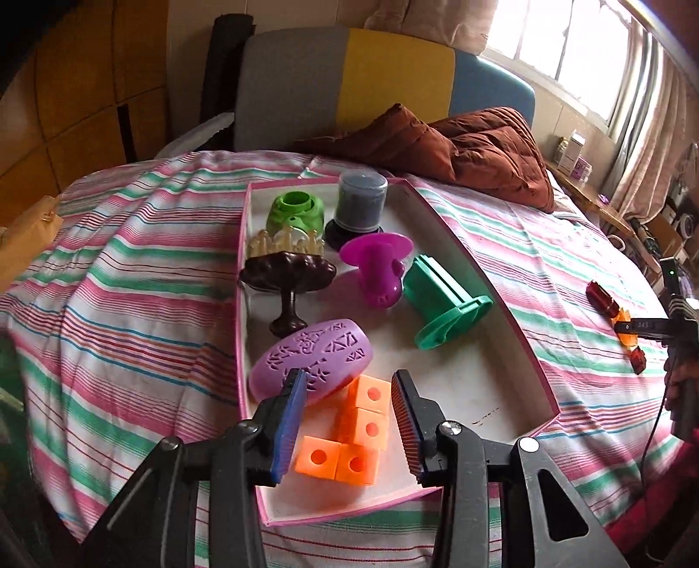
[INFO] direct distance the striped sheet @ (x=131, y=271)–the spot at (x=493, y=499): 36 centimeters
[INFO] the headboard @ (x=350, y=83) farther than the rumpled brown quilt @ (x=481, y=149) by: 27 centimeters
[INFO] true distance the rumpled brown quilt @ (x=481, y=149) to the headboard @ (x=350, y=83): 57 centimeters
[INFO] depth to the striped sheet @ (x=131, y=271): 21 centimeters
